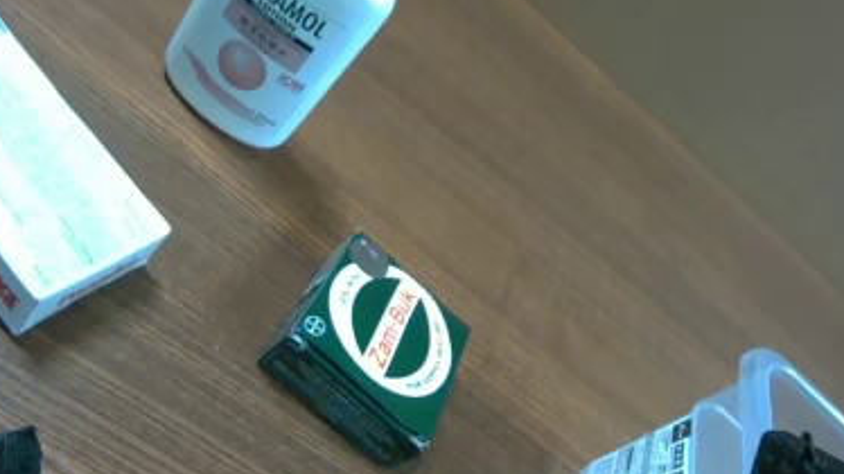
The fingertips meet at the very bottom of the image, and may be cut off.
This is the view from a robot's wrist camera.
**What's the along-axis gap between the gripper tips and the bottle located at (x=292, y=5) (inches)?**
7.7 in

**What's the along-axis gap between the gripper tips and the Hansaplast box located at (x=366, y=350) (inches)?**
5.3 in

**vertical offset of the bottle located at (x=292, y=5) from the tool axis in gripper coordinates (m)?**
0.023 m up

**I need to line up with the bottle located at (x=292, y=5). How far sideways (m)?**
0.038 m to the left

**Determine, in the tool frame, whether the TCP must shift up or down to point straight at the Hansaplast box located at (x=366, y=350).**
down

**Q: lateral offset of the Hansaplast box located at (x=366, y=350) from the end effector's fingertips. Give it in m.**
0.011 m to the left

